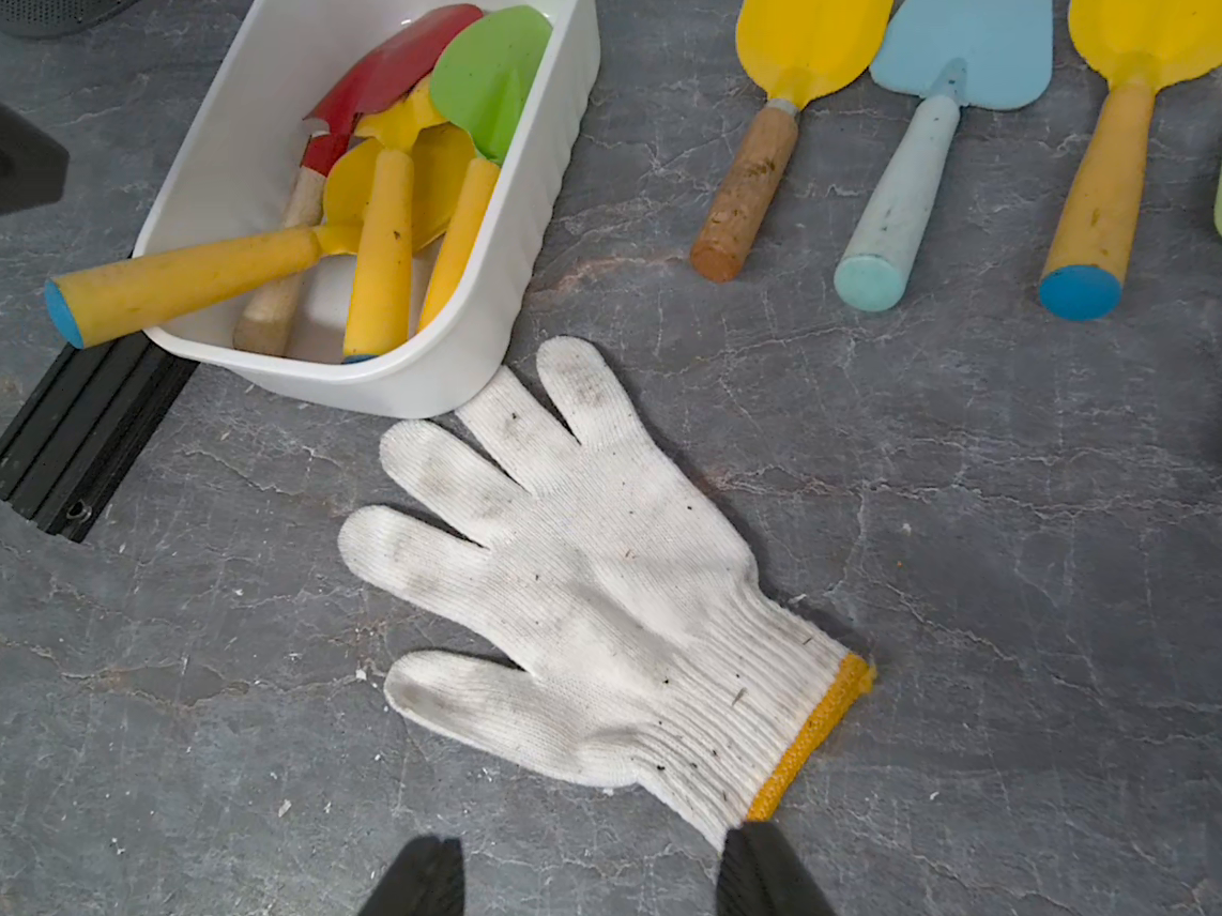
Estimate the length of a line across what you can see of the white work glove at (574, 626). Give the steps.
Actual span ≈ 12.8 cm
Edge pixels: (448, 735), (713, 506)
Span in pixels = √((713 − 448)² + (735 − 506)²) = 350 px
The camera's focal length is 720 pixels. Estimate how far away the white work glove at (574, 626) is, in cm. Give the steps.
Depth = focal length × actual span ÷ span in pixels = 720 × 12.8 ÷ 350 = 26.3 cm
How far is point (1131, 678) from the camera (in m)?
0.24
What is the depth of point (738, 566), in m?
0.27
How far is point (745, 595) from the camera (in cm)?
26.5
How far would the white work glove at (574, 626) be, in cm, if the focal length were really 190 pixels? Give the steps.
Depth = focal length × actual span ÷ span in pixels = 190 × 12.8 ÷ 350 = 6.9 cm
